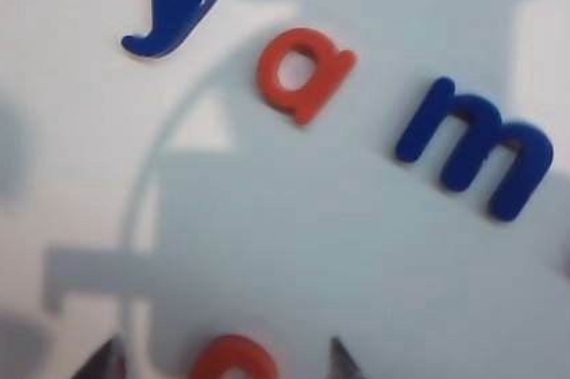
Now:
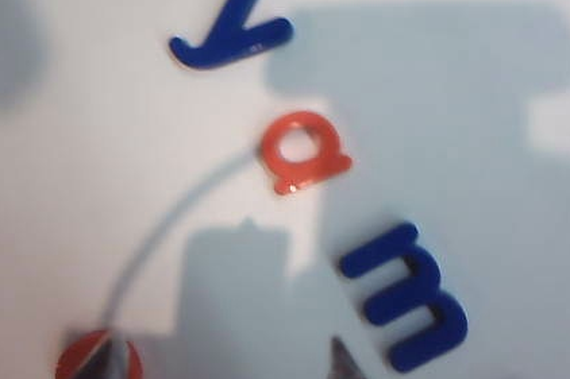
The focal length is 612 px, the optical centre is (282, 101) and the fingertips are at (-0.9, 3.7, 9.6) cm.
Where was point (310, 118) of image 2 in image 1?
[295, 34]
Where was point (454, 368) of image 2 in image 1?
[561, 185]
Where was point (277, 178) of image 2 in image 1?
[293, 112]
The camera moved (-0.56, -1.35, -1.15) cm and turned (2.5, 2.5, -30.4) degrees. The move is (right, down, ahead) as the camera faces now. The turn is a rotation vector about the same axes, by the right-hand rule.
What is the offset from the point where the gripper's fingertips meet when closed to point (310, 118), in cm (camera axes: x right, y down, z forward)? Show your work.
In image 1: (295, 34)
Lens distortion: small
Corrected for the turn = (295, 34) rotated by (-2.5, -2.5, 30.4) degrees = (295, 69)
Parallax in y = 69 − 118 = -49 px
Pixels from centre = 69 − 101 = -32 px
Depth = (focal length × move down − pixels from centre × move ahead) ÷ parallax = (612 × (-1.35) − (-32) × (-1.15)) ÷ (-49) = (-826.2 − 36.8) ÷ (-49) = -863 ÷ (-49) = 17.6 cm
Right of the camera = (x − centre x) × depth ÷ focal length = (310 − 282) × 17.6 ÷ 612 = 0.8 cm
Down from the camera = (y − centre y) × depth ÷ focal length = (118 − 101) × 17.6 ÷ 612 = 0.5 cm
Offset = (right, down, depth) − fingertips = (0.8, 0.5, 17.6) − (-0.9, 3.7, 9.6) = (1.7, -3.2, 8.0) cm
Between the fingers? no
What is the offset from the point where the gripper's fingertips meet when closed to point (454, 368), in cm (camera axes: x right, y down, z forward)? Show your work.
In image 1: (561, 185)
Lens distortion: small
Corrected for the turn = (561, 185) rotated by (-2.5, -2.5, 30.4) degrees = (447, 332)
Parallax in y = 332 − 368 = -36 px
Pixels from centre = 332 − 101 = 231 px
Depth = (focal length × move down − pixels from centre × move ahead) ÷ parallax = (612 × (-1.35) − 231 × (-1.15)) ÷ (-36) = (-826.2 − (-265.65)) ÷ (-36) = -560.55 ÷ (-36) = 15.6 cm
Right of the camera = (x − centre x) × depth ÷ focal length = (454 − 282) × 15.6 ÷ 612 = 4.4 cm
Down from the camera = (y − centre y) × depth ÷ focal length = (368 − 101) × 15.6 ÷ 612 = 6.8 cm
Offset = (right, down, depth) − fingertips = (4.4, 6.8, 15.6) − (-0.9, 3.7, 9.6) = (5.3, 3.1, 6.0) cm
Between the fingers? no
